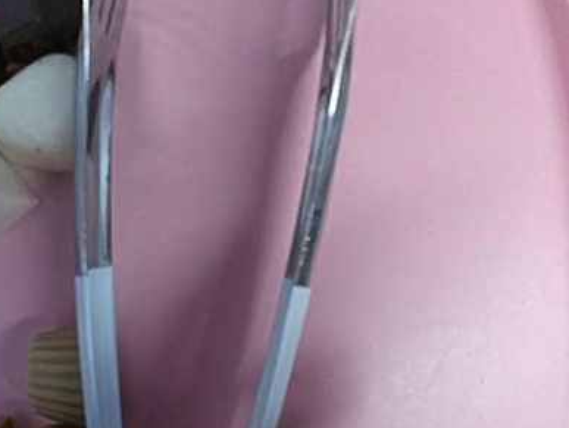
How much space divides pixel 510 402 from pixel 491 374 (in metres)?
0.01

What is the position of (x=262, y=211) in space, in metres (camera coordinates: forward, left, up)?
(0.128, 0.006, 0.001)

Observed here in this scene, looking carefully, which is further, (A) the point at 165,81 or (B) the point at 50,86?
(A) the point at 165,81

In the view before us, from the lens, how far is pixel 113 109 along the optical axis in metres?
0.12

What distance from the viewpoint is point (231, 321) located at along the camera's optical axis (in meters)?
0.12

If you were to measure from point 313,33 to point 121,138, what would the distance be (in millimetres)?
61

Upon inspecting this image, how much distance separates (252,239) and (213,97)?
3.9cm

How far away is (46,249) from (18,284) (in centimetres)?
1.3

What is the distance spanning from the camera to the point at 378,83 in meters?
0.14

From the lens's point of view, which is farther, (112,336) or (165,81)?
(165,81)

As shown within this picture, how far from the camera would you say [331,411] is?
128 millimetres

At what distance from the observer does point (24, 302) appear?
0.385 feet

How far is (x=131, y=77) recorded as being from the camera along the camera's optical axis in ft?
0.41

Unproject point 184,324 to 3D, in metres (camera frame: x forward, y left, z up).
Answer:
(0.124, 0.026, -0.029)

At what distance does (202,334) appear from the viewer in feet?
0.41

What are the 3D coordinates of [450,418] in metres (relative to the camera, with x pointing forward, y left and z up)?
(0.132, -0.050, -0.059)

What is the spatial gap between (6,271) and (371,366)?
10.2 centimetres

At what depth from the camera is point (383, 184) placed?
0.436ft

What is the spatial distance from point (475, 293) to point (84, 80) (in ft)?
0.38

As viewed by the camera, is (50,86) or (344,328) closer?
(50,86)

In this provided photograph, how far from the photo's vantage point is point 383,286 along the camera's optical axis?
0.13 meters
